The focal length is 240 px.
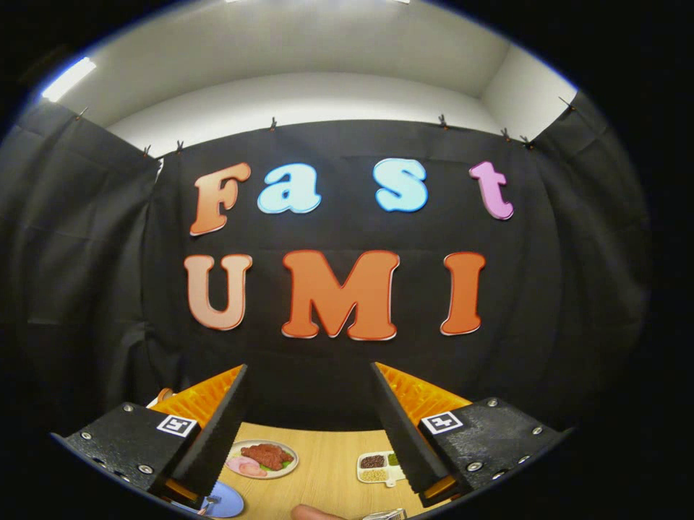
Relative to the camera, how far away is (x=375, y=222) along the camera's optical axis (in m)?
0.603

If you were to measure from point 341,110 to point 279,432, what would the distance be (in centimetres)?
133.5

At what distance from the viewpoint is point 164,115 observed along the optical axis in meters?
0.856

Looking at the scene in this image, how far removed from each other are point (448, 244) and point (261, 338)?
0.570 metres

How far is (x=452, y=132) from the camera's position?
2.237ft

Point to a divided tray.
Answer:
(379, 467)

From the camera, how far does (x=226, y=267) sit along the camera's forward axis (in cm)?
58.8

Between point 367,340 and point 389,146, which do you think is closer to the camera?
point 367,340

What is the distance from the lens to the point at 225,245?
23.57 inches

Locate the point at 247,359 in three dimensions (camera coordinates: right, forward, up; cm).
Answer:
(-26.2, 55.0, -31.2)

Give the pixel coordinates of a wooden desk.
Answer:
[334, 469]

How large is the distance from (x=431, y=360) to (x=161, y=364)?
80.5 centimetres

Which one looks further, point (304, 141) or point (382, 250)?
point (304, 141)

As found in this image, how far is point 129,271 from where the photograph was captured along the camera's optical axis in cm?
49.9

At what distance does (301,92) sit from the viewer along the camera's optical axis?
82.5 centimetres

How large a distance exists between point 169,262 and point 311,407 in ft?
2.192

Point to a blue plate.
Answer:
(225, 500)

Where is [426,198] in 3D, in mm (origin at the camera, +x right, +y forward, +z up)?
(226, 616, 193)

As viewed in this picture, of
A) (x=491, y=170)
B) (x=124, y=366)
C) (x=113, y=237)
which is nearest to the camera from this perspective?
(x=124, y=366)

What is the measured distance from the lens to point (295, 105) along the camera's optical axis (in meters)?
0.811
